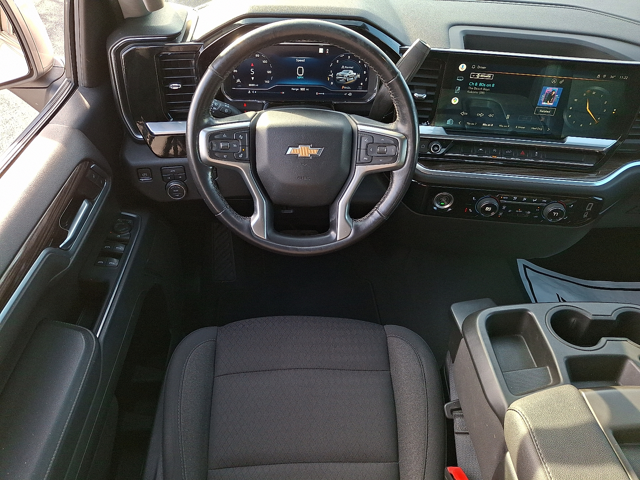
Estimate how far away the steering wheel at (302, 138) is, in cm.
78.3
